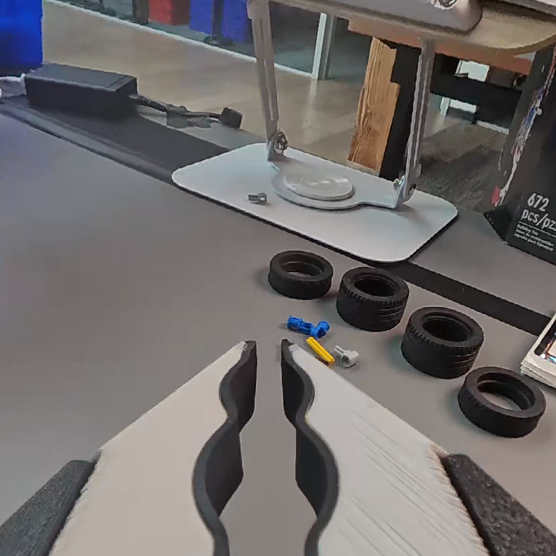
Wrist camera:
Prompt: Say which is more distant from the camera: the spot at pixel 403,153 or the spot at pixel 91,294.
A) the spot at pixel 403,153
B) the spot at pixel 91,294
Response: A

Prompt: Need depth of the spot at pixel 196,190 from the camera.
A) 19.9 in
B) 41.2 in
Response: A

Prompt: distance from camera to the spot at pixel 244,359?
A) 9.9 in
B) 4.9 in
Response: B

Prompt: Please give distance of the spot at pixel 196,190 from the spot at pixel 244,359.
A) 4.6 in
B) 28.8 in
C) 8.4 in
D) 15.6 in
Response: D

